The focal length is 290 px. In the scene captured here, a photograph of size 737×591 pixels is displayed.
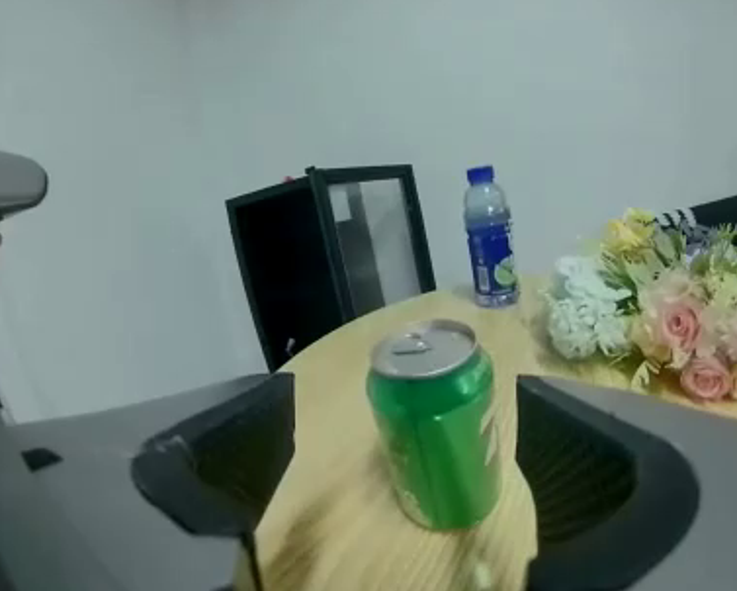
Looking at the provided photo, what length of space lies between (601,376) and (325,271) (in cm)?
77.9

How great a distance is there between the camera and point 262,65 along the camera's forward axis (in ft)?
3.56

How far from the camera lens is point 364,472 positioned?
21.4cm

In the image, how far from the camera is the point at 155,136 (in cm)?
103.4

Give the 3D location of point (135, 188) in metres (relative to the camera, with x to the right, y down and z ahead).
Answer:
(-0.932, -0.375, 0.971)

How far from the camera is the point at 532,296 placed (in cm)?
40.9

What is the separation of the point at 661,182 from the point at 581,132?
410mm

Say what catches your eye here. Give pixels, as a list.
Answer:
- can (436, 423)

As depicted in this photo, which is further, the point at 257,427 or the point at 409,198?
the point at 409,198

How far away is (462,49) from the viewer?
2.812ft

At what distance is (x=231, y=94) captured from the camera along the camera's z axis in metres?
1.17

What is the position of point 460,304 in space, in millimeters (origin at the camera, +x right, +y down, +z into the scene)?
(147, 17, 465)

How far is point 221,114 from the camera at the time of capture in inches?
47.57

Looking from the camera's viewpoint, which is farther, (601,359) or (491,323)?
(491,323)

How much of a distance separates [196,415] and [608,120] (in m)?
1.37

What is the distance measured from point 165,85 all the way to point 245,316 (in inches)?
46.45

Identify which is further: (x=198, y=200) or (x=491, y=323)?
(x=198, y=200)

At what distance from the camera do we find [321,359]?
400mm
